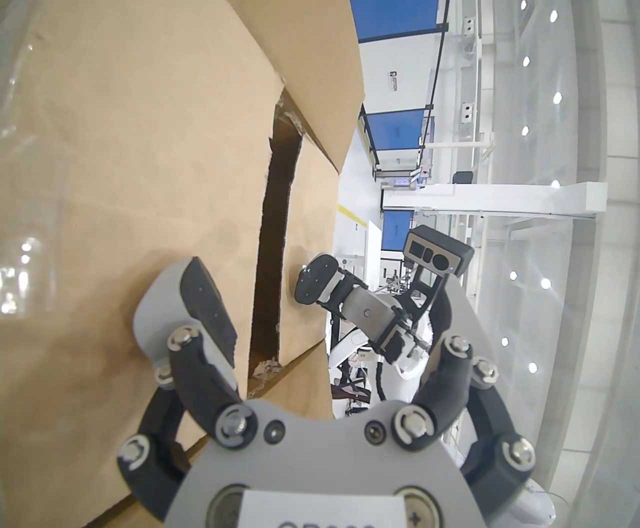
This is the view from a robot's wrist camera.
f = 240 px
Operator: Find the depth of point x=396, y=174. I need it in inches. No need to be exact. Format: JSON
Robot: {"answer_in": 214}
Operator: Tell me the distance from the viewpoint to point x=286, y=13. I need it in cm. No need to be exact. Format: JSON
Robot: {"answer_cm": 15}
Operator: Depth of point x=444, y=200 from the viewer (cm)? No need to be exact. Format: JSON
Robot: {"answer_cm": 542}
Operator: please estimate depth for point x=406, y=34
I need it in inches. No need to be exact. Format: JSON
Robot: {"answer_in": 87}
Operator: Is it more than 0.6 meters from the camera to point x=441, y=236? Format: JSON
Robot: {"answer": false}
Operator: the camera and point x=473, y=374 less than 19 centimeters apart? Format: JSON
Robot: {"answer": true}
